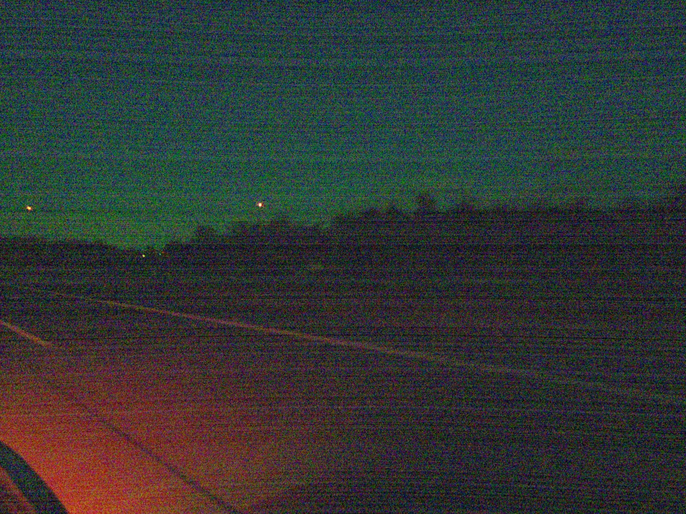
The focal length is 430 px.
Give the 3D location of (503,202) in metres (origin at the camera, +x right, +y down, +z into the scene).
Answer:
(13.27, -4.38, 34.81)

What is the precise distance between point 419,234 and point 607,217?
3556 cm

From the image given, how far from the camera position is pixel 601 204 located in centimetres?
6198

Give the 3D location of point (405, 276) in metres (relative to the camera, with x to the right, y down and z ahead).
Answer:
(5.37, 1.63, 36.31)

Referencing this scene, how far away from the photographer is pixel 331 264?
43.8 m

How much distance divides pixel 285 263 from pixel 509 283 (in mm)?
26976

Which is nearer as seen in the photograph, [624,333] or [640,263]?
[624,333]

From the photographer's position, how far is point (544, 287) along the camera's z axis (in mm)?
23769

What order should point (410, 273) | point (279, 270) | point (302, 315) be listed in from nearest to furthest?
point (302, 315) < point (410, 273) < point (279, 270)

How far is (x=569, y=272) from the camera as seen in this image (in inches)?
1041

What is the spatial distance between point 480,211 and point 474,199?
1283mm

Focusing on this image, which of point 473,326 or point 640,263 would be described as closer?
point 473,326

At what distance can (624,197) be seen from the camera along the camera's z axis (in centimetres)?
7265

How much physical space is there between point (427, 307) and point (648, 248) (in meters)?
22.4

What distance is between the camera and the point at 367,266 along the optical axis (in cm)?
4156

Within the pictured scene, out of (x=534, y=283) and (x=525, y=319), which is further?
(x=534, y=283)

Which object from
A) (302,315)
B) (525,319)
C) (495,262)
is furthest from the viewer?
(495,262)

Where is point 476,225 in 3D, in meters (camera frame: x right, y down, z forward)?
(11.59, -2.67, 36.58)

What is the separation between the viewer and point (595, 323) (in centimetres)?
678

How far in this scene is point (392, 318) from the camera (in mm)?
9640

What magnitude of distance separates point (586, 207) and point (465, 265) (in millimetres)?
48066

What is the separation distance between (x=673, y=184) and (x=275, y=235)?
36.4 m

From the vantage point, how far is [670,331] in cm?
618
